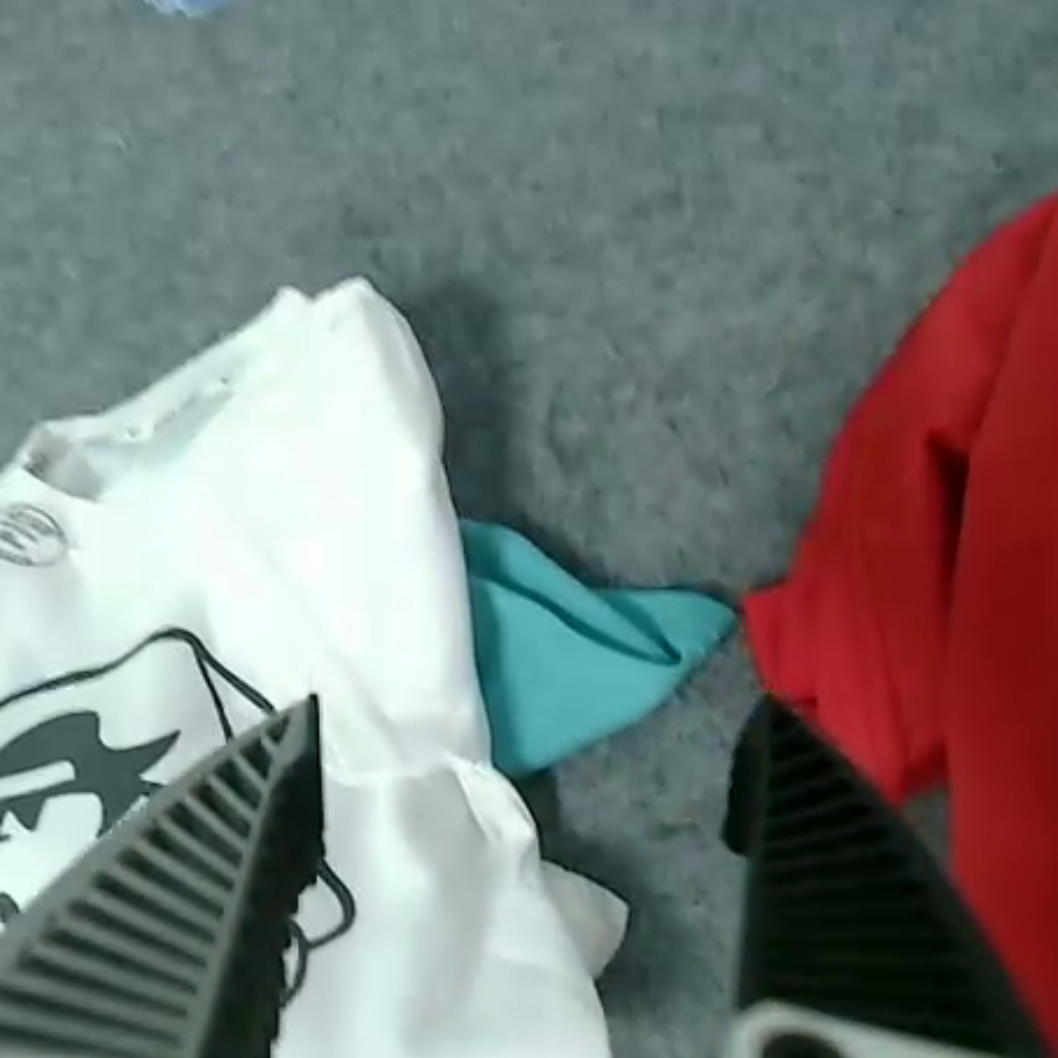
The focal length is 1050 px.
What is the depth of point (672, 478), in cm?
32.4
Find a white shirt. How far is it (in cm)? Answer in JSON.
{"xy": [180, 702], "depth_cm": 29.8}
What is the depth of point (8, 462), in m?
0.416
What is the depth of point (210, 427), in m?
0.327
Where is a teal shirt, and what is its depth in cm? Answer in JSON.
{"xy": [562, 665], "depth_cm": 30.2}
